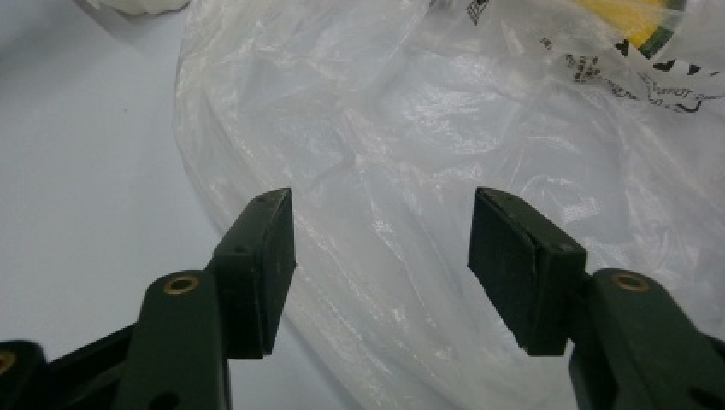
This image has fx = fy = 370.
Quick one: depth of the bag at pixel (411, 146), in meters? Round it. 0.19 m
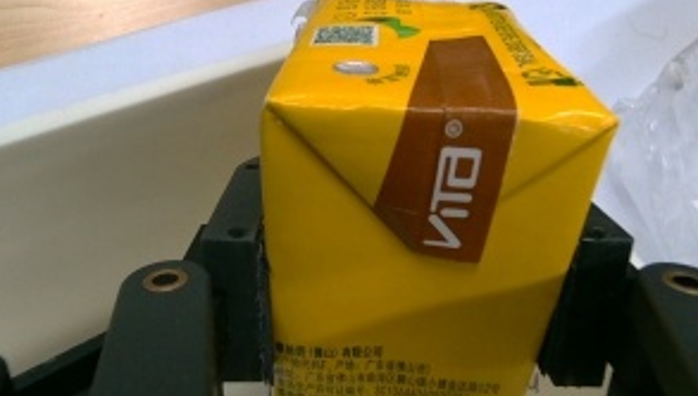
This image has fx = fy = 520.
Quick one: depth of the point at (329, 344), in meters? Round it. 0.08 m
